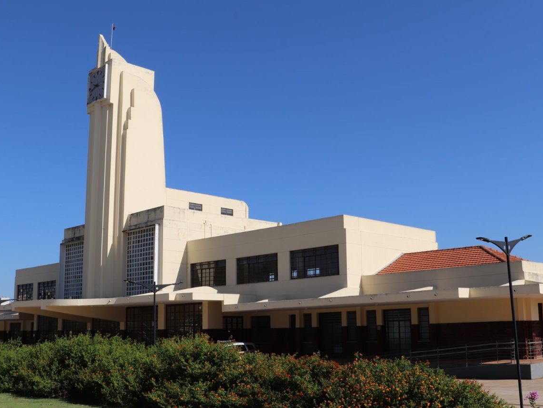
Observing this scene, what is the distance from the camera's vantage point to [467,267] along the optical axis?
27.3m

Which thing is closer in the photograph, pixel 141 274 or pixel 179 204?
pixel 141 274

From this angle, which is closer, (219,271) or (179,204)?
(219,271)

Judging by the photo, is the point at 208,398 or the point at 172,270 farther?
the point at 172,270

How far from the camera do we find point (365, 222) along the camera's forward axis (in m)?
30.6

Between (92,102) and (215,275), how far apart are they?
1473 cm

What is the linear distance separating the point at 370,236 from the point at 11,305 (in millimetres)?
26079

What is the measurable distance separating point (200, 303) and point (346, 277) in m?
8.36

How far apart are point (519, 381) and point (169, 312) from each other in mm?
23126

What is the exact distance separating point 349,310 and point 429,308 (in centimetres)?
436

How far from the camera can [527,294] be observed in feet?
76.0

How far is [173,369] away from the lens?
15948mm

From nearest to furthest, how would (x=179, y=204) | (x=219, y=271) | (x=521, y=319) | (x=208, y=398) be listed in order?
(x=208, y=398), (x=521, y=319), (x=219, y=271), (x=179, y=204)

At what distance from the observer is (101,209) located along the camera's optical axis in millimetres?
38955

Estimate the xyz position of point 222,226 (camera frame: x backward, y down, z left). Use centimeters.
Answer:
(-3941, 145, 310)

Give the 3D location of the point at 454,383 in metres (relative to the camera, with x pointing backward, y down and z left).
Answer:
(-11.35, 3.27, -3.34)

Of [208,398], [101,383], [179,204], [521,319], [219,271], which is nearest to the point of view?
[208,398]

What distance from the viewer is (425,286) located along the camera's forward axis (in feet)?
92.1

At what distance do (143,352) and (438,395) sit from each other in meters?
9.93

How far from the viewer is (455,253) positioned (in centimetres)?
2951

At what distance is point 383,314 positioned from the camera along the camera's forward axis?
97.6ft

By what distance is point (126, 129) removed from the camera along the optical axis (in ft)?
129

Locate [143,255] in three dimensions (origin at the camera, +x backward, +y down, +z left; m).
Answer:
(-36.55, 3.01, 7.44)
